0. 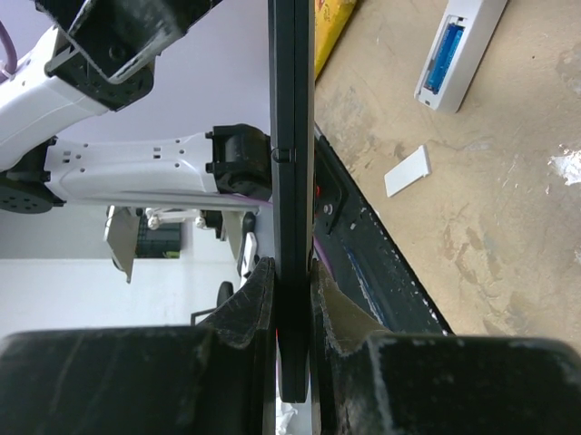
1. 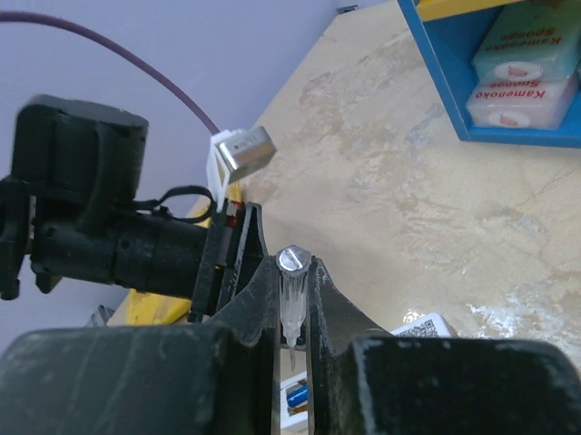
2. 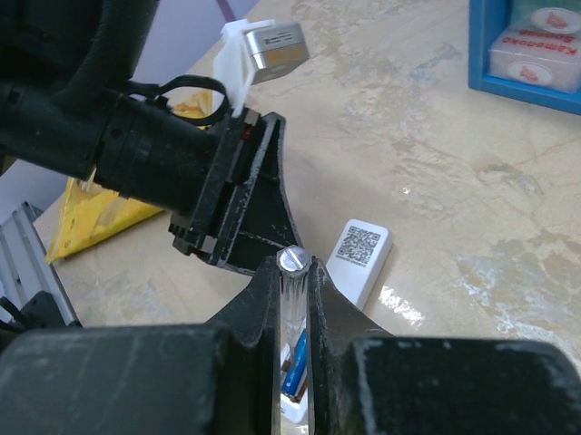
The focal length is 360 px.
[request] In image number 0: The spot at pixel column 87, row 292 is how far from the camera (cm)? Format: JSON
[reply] {"result_cm": 247.2}
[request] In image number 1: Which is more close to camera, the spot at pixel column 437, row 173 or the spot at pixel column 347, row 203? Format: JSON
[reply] {"result": "spot at pixel column 437, row 173"}
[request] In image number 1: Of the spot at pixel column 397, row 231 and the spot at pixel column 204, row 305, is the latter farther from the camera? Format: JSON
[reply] {"result": false}
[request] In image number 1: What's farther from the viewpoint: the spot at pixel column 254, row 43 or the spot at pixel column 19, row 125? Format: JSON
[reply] {"result": "spot at pixel column 254, row 43"}
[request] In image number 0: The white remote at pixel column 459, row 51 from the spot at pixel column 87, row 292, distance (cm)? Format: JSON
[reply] {"result_cm": 280.2}
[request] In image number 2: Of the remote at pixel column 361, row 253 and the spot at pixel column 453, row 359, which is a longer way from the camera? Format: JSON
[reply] {"result": "remote at pixel column 361, row 253"}
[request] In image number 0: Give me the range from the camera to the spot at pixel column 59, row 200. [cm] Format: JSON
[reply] {"result_cm": 43.1}
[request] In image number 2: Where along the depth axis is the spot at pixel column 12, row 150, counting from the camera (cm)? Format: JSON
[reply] {"result_cm": 17.5}
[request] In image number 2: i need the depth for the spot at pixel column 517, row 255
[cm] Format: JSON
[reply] {"result_cm": 24.2}
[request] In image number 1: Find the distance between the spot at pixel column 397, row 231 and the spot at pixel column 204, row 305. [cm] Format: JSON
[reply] {"result_cm": 18.8}
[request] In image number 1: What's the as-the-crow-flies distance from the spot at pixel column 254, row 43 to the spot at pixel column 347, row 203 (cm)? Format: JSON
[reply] {"result_cm": 41.0}
